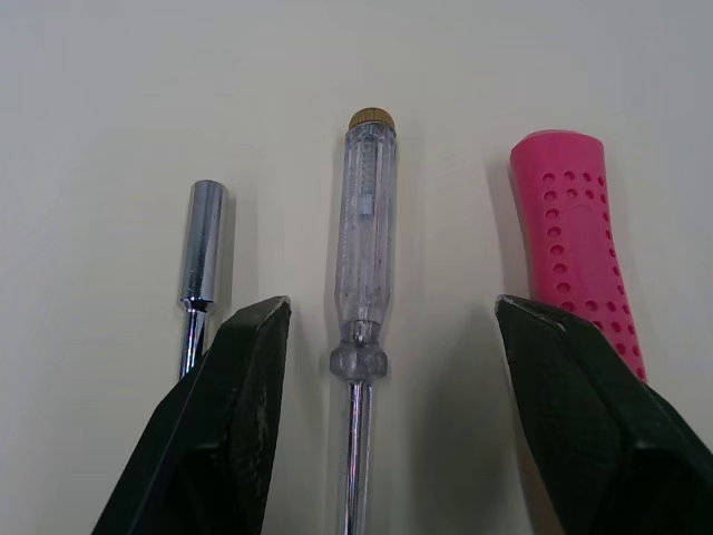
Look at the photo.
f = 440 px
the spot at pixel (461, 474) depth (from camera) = 94 mm
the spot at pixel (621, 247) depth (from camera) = 114 mm
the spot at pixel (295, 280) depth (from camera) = 111 mm
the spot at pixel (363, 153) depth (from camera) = 111 mm
